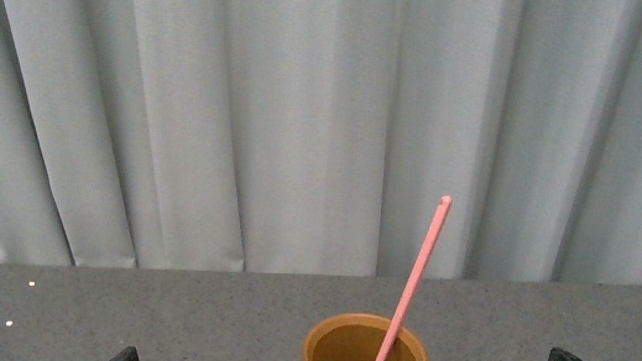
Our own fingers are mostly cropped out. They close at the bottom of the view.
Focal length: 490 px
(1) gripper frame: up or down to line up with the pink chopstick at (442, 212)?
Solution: down
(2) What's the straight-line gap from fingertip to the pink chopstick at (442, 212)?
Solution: 24.3 cm
